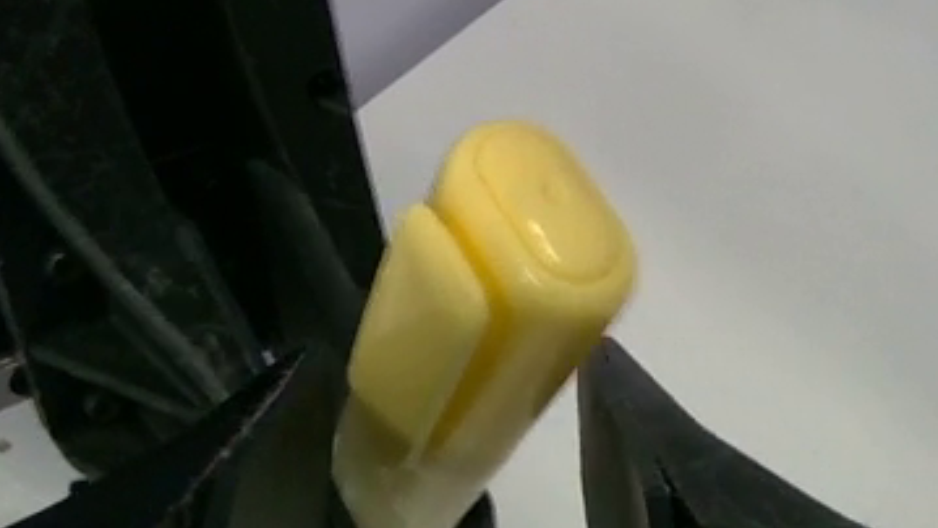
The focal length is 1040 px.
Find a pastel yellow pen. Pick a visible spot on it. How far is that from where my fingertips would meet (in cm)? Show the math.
Where the fingertips would meet: at (454, 361), depth ≈ 14.9 cm
Pastel yellow pen: at (505, 273), depth ≈ 10.4 cm
Forward = object depth − fingertip depth = 10.4 − 14.9 = -4.5 cm
Right of the fingertips ≈ 0.7 cm
Down from the fingertips ≈ -1.5 cm
Total distance = √(forward² + right² + down²) = √((-4.5)² + 0.7² + (-1.5)²) = 4.8 cm
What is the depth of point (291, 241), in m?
0.17
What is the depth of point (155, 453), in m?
0.10
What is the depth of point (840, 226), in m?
0.49
